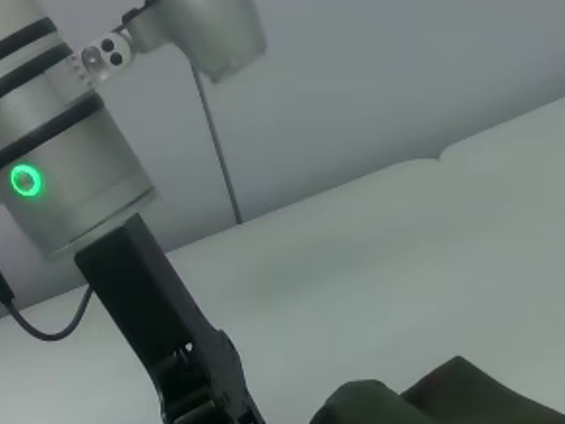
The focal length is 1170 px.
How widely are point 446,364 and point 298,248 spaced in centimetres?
22.8

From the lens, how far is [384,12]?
900mm

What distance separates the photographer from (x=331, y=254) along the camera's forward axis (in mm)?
791

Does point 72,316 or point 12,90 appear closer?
point 12,90

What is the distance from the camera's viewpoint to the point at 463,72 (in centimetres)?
93.8

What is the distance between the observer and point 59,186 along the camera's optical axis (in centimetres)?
46.7

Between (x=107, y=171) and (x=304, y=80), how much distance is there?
0.435m

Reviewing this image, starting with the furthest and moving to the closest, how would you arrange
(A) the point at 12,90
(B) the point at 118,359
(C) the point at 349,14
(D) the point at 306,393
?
(C) the point at 349,14 → (B) the point at 118,359 → (D) the point at 306,393 → (A) the point at 12,90

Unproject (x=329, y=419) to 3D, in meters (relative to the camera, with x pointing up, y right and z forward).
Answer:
(-0.104, 0.024, 0.580)

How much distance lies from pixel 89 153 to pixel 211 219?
1.406 ft

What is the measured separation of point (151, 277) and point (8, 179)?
0.227ft

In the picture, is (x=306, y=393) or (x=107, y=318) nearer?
(x=306, y=393)

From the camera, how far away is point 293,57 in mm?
885

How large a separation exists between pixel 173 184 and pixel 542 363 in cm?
37.0

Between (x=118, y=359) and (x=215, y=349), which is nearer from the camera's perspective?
(x=215, y=349)

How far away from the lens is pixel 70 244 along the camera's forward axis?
475 mm

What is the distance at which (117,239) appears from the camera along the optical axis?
47.9 centimetres

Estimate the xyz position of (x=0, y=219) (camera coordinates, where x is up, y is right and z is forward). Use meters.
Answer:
(-0.006, -0.202, 0.850)

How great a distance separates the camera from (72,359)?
0.748 meters

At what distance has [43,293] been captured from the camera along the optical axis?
86.9cm

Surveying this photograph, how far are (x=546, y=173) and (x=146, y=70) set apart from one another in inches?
11.55

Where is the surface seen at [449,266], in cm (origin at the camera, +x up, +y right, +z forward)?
(-3.4, 10.4, 72.9)

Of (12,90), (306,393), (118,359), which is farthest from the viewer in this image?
(118,359)
